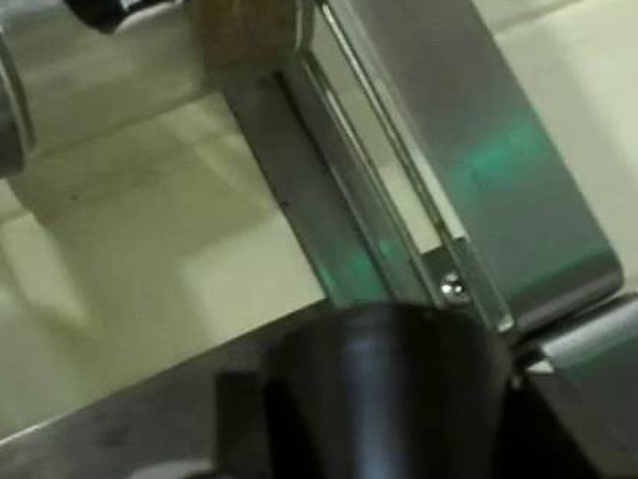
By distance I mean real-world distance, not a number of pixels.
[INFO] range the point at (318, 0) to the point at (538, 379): 128 millimetres
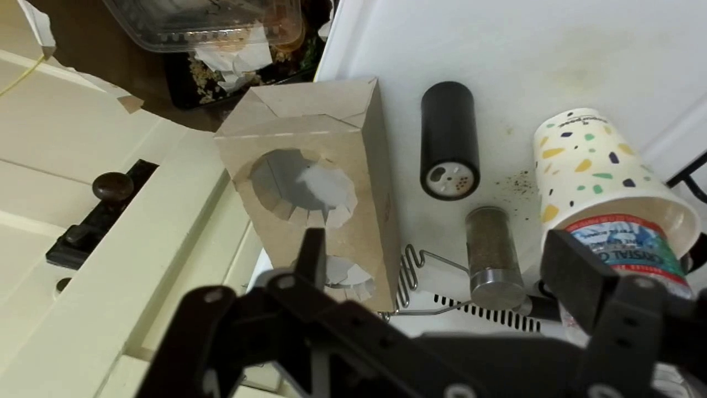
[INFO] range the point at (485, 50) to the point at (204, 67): 434 millimetres
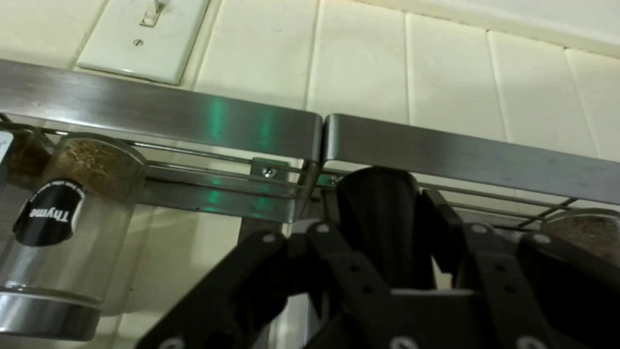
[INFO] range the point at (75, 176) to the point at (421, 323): 158 millimetres
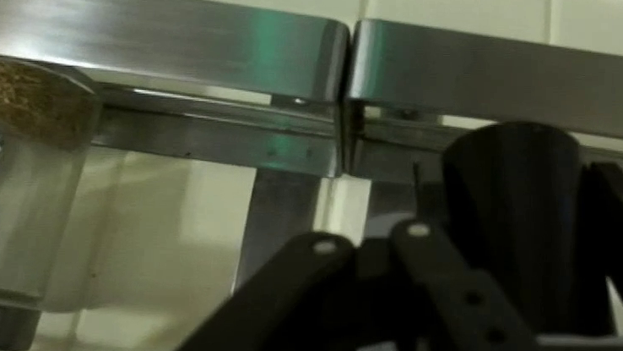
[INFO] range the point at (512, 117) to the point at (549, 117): 10 millimetres
